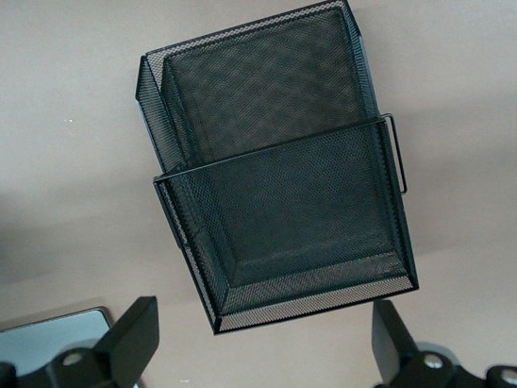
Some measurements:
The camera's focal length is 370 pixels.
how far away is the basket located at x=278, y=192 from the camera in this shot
About 53.8 centimetres.

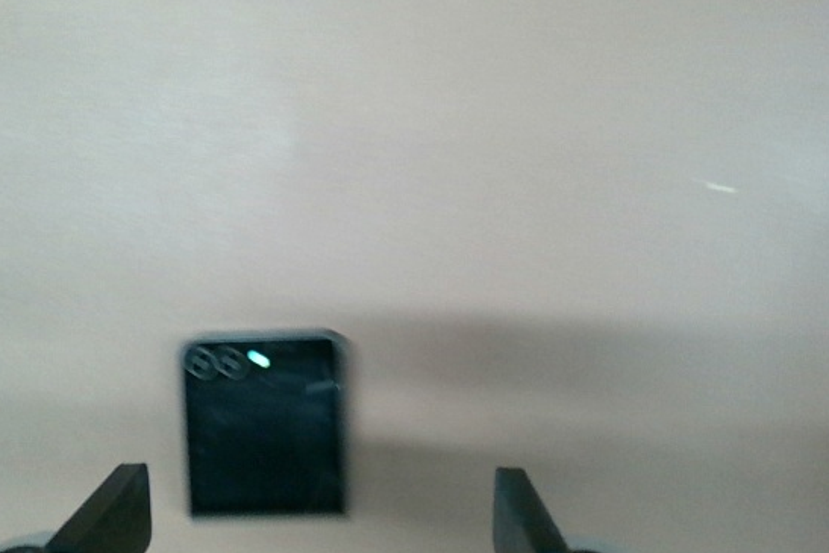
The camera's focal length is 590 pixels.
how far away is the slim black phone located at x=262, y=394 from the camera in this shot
About 26.4 centimetres.

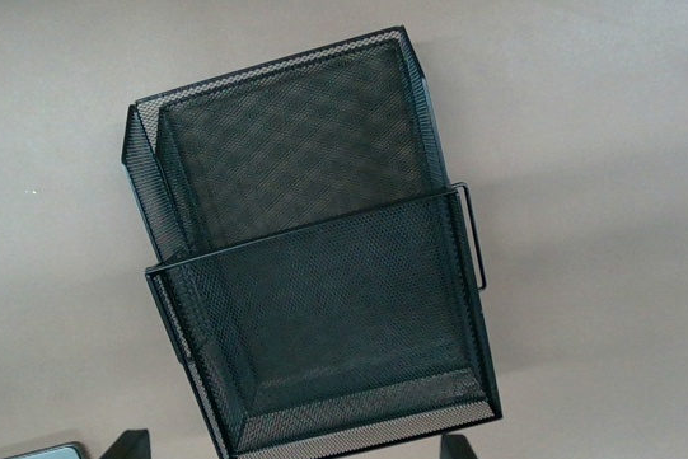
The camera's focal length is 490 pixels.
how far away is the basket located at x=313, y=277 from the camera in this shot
About 53.6 centimetres.

